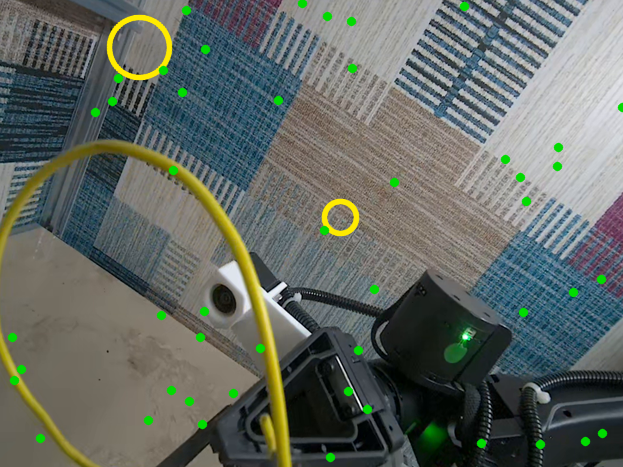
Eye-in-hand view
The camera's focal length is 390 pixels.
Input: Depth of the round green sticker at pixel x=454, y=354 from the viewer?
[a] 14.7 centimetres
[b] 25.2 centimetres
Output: b
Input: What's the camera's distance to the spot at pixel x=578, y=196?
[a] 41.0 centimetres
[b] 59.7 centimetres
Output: b
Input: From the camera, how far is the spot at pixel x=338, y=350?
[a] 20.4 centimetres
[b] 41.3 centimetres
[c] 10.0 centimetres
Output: a
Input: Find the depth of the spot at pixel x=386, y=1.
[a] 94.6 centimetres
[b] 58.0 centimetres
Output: b
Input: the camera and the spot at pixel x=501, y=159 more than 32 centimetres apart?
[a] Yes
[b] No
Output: a
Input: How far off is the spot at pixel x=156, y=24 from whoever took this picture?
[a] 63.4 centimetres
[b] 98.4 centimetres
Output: a
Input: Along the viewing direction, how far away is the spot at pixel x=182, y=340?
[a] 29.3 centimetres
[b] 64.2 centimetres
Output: b
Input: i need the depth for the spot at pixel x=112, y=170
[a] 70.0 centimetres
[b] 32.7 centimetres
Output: a
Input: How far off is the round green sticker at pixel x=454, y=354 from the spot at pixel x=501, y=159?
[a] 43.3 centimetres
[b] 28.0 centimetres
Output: a
